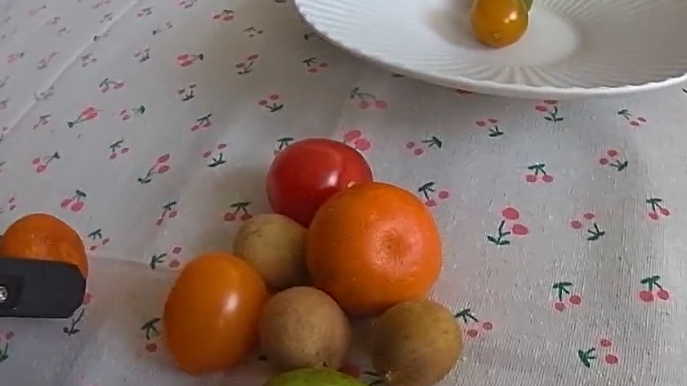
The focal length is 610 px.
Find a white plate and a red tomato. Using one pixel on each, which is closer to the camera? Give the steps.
White plate: at (625, 16), depth ≈ 26.6 cm
Red tomato: at (312, 170), depth ≈ 20.4 cm
Comparison: 20.4 < 26.6
Closer: red tomato
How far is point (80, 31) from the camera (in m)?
0.370
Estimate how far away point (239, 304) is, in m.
0.179
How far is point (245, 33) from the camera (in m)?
0.326
